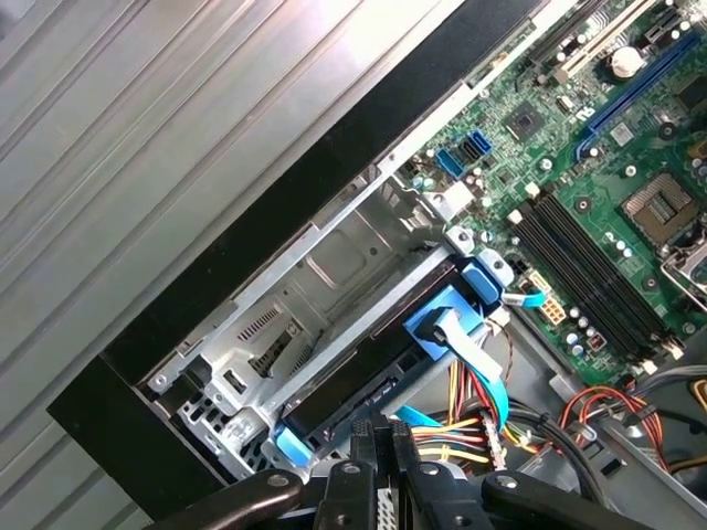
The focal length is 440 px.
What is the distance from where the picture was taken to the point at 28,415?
36.9cm

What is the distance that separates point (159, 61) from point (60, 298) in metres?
0.208

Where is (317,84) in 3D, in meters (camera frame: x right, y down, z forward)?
(-0.027, -0.141, 0.329)

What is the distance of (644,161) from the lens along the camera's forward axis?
1.005 ft

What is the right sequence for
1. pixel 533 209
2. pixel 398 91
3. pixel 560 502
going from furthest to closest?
pixel 533 209 > pixel 398 91 > pixel 560 502

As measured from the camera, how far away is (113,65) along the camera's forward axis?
1.100 ft

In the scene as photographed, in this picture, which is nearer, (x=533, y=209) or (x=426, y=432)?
(x=426, y=432)

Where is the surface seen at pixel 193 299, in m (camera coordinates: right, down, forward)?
(-0.061, 0.011, 0.168)

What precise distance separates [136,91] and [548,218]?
0.324 metres

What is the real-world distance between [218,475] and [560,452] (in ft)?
0.729

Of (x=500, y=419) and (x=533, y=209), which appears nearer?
(x=500, y=419)

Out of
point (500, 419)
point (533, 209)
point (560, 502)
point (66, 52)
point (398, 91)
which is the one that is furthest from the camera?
point (66, 52)

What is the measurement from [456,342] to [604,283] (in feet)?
0.659

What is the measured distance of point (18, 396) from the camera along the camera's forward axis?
1.207ft

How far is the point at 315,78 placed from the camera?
329 mm

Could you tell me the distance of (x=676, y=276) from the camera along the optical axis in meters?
0.309

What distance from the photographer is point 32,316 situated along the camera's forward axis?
360 millimetres

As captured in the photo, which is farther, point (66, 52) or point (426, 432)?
point (66, 52)

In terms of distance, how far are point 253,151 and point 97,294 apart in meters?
0.174

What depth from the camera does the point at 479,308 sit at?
0.187 m

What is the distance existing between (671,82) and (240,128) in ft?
1.019

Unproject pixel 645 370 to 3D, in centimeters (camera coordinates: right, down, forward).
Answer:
(20.2, 6.9, 29.8)

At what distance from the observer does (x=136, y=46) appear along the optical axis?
333 mm
